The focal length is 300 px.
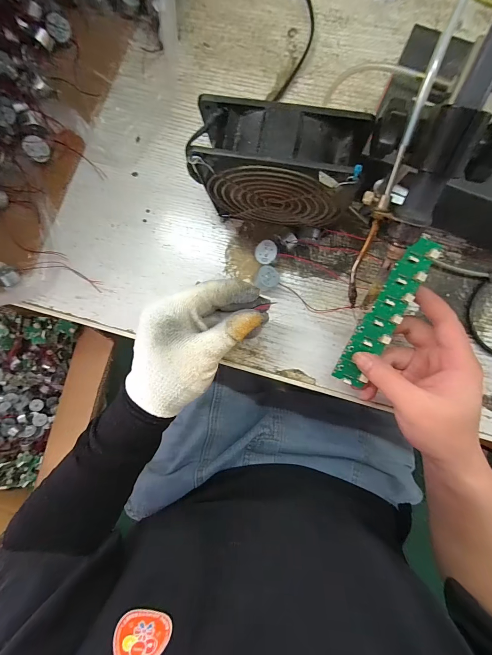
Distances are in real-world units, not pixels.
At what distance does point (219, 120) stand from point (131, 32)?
24.1cm

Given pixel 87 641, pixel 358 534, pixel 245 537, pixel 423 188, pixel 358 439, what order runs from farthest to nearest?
pixel 358 439 > pixel 358 534 > pixel 245 537 > pixel 87 641 > pixel 423 188

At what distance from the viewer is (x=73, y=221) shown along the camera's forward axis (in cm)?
33.1

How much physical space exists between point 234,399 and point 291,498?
14.1 centimetres

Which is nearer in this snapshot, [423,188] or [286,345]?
[423,188]

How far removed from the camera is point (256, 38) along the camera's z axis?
319 millimetres

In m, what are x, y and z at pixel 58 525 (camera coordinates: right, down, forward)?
(-0.164, 0.174, 0.261)

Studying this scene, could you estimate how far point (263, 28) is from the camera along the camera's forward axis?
31.8 centimetres

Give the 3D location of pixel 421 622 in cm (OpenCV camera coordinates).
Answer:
(14.9, 25.1, 25.3)

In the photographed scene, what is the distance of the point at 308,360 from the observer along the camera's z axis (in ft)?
1.019

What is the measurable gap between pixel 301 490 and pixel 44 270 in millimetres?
405

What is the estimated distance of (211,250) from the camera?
1.056ft

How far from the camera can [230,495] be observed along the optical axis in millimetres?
360

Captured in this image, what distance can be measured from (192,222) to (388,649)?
1.375 feet

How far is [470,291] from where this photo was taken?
0.973ft

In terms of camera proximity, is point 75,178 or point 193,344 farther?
point 75,178

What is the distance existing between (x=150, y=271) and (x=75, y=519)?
24.3cm

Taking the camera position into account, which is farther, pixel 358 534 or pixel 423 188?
pixel 358 534

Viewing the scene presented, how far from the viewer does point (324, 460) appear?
1.367 feet

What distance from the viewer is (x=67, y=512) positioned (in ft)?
0.862

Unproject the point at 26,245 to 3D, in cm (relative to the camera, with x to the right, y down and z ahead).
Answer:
(-24.0, -8.9, 32.6)

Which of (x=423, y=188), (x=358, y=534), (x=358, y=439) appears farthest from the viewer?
(x=358, y=439)

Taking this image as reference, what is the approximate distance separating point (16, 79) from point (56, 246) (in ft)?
0.578
